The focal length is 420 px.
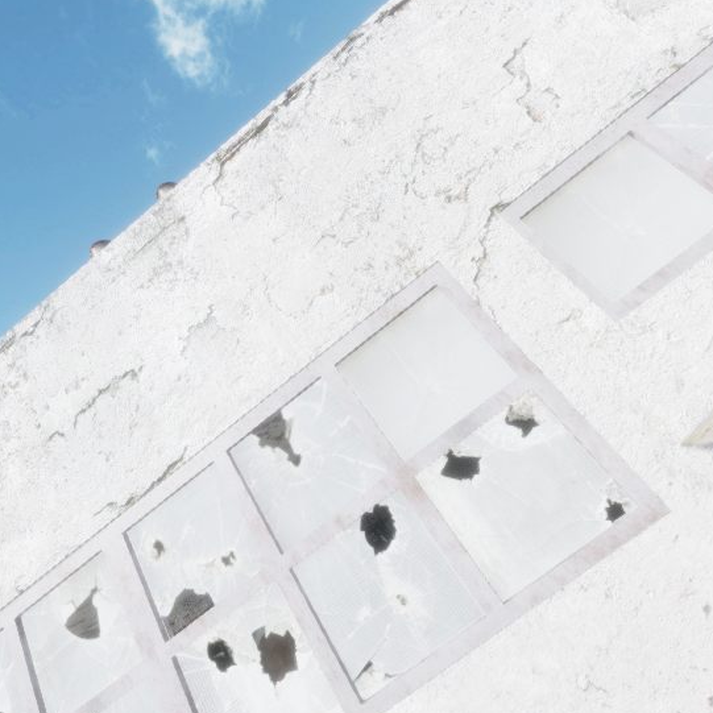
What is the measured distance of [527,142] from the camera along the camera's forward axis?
374cm

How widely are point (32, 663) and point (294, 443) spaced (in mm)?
8096

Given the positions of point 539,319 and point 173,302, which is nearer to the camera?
point 539,319

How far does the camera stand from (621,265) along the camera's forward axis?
10.7 metres

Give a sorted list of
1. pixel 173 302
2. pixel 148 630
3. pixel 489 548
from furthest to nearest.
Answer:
pixel 489 548 > pixel 173 302 > pixel 148 630

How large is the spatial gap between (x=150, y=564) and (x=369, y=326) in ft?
43.8

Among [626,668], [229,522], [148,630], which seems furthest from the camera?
[229,522]

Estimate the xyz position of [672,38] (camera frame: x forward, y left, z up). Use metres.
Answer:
(3.60, -2.70, 2.72)

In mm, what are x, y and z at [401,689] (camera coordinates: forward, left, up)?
(3078, -321, -2407)

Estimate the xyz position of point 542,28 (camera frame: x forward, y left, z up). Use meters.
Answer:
(3.97, -1.76, 3.11)

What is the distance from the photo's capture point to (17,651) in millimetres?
4033

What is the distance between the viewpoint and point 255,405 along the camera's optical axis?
3.90 m

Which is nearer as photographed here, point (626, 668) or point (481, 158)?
point (626, 668)

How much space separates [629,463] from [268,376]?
2948mm

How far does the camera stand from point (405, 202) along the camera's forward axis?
3950 millimetres

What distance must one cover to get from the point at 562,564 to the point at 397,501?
61.6 feet

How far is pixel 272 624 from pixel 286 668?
93 cm

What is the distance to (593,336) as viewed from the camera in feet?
10.6

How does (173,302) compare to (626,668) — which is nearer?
(626,668)

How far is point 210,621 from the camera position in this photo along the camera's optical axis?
358 cm

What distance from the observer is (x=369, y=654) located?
908cm

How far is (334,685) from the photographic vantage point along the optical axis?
10.5 ft

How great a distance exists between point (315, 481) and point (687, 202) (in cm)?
1543
